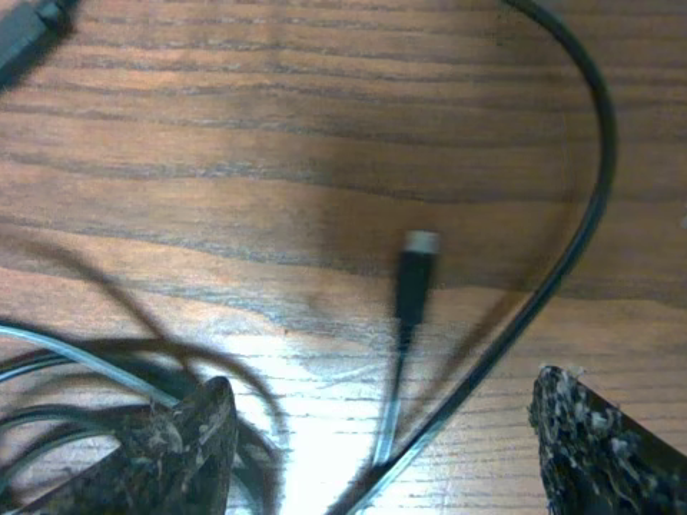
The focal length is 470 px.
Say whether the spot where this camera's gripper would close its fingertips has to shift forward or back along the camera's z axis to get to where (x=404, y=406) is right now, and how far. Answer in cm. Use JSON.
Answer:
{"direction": "forward", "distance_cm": 4.8}

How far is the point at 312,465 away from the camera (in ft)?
0.476

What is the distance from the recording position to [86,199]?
14.4 centimetres

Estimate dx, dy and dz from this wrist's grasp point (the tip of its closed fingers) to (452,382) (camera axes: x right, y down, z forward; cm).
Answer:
(2.8, 0.4, 4.7)

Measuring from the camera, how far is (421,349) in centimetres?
14.2

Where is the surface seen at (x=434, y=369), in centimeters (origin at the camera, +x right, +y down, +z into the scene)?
(2.8, 3.5, 14.2)

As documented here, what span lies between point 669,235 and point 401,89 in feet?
0.307

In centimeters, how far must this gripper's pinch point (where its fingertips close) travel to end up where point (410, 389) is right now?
5.0

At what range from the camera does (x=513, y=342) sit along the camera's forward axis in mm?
140

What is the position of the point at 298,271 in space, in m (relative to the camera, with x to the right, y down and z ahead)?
(-0.013, 0.004, 0.142)

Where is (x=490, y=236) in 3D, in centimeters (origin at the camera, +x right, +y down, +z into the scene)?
(4.5, -0.6, 13.9)

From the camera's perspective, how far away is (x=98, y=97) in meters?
0.142

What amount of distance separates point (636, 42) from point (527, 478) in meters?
0.138

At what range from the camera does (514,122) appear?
13.6cm

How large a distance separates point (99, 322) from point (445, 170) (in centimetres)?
11.5

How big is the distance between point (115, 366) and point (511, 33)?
157 millimetres

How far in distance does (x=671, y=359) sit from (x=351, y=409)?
0.101 meters

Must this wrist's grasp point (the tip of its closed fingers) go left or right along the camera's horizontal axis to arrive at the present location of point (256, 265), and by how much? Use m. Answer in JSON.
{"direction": "left", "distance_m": 0.032}

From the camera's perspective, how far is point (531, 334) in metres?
0.140

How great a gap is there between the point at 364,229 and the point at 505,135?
0.169 ft

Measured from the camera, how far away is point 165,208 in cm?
14.3

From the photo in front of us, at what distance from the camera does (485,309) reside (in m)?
0.140
